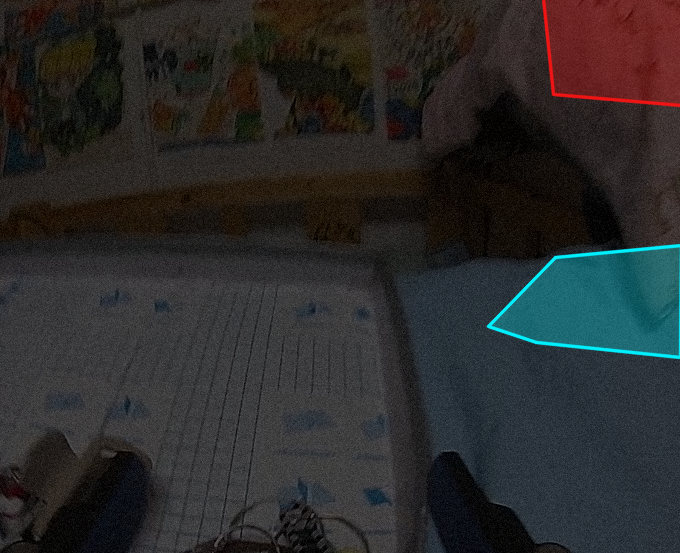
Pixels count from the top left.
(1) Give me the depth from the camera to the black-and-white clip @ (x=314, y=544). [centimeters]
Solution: About 16.7 cm
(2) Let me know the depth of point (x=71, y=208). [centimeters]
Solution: About 103.1 cm
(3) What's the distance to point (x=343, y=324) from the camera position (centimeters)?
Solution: About 31.8 cm
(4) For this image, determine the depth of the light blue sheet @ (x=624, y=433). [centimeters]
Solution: About 19.1 cm
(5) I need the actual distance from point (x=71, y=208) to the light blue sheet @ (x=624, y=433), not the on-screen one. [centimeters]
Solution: About 119.0 cm
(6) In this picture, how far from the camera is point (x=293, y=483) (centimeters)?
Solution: About 21.0 cm
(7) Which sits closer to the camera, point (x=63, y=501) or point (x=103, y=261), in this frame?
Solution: Point (x=63, y=501)
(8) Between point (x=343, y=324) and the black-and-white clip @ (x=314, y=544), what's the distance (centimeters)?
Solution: About 16.9 cm
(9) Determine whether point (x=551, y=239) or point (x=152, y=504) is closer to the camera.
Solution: Point (x=152, y=504)
